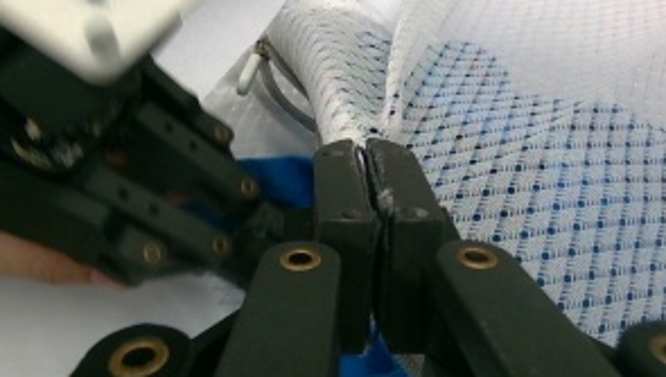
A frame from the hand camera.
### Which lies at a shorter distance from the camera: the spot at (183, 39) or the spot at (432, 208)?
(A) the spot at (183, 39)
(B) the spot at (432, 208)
B

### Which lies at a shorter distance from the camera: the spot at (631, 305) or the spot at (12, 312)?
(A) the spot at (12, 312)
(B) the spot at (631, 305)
B

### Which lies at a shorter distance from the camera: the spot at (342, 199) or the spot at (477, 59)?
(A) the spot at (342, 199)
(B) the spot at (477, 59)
A

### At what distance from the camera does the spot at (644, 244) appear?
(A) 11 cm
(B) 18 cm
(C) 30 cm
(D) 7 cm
B

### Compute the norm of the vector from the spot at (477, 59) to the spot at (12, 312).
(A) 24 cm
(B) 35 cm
A

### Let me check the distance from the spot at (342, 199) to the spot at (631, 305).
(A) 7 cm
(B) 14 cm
B

